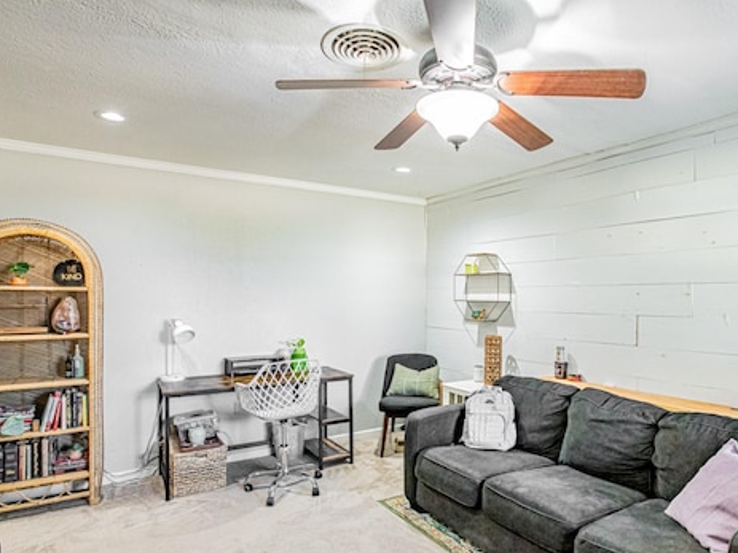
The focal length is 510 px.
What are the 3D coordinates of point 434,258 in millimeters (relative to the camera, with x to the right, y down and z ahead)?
(695, -177, 5287)

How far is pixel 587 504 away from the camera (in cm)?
225

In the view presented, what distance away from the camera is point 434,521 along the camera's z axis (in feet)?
10.0

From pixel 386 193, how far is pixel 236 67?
284 centimetres

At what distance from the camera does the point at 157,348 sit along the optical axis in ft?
13.6

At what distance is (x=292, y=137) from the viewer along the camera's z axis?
343 centimetres

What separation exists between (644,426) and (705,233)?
121 cm

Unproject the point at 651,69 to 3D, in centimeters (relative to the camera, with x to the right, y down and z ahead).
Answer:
(128, -94, 224)

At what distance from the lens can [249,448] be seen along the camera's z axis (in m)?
4.41

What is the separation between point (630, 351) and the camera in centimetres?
323

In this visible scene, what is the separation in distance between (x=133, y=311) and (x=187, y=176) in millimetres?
1141

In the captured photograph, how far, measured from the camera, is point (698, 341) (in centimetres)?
283

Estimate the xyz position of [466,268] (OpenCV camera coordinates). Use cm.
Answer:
(89, -7, 457)

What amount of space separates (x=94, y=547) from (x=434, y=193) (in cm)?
385

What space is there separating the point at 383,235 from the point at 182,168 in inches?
75.3

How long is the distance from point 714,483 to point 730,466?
0.34 ft

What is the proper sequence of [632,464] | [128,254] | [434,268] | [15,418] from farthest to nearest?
[434,268] > [128,254] > [15,418] > [632,464]

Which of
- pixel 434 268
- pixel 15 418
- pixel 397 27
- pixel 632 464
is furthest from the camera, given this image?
pixel 434 268

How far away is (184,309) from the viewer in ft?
13.9

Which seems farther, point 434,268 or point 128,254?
point 434,268

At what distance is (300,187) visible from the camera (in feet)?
15.6

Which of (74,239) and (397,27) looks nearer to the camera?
(397,27)

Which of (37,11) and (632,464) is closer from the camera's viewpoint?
(37,11)
